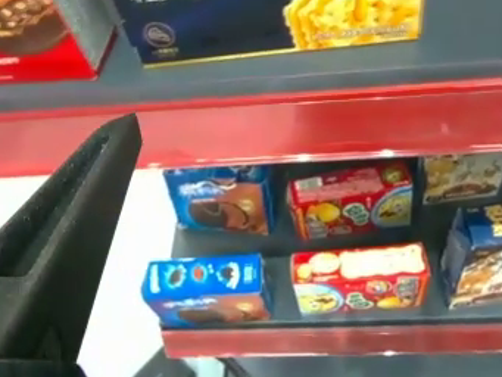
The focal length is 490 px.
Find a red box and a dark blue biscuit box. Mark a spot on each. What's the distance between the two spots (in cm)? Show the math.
Red box: pixel (352, 280), depth ≈ 53.5 cm
Dark blue biscuit box: pixel (205, 290), depth ≈ 53.5 cm
Offset across the image ≈ 16.3 cm
Depth offset = 53.5 − 53.5 = 0.0 cm
Distance = √(offset across the image² + depth offset²) = √(16.3² + 0.0²) = 16.3 cm
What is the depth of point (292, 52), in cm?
26.3
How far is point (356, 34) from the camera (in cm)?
25.6
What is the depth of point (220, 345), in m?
0.596
